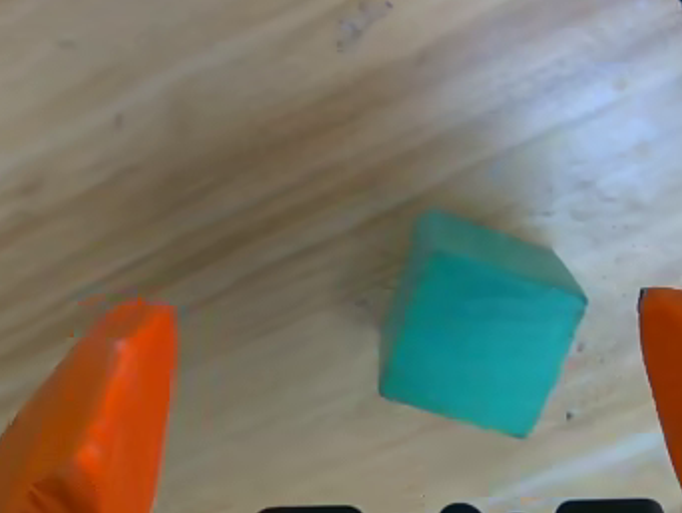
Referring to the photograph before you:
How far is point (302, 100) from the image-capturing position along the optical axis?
215 mm

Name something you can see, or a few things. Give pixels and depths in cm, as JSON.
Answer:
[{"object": "green cube", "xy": [479, 322], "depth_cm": 18.6}]

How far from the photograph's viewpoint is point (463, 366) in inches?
7.45

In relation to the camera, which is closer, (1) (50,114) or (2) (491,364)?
(2) (491,364)

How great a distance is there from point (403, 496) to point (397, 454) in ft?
0.050

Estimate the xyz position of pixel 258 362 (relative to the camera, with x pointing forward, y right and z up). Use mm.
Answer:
(237, -25, -32)

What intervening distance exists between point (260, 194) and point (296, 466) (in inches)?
3.44

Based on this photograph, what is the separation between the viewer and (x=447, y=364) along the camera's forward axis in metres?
0.189

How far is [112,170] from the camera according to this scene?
22.4 centimetres

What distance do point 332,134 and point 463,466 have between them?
0.361 ft

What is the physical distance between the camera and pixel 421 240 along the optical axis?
0.655ft

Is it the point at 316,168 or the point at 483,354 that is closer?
the point at 483,354

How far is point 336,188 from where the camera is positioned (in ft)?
0.725

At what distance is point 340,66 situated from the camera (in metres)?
0.212

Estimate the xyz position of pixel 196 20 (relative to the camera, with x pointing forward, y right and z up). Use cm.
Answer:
(21.1, -3.8, 6.2)

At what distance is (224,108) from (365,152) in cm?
4.1

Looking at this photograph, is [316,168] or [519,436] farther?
[316,168]

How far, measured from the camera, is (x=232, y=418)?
9.57 inches
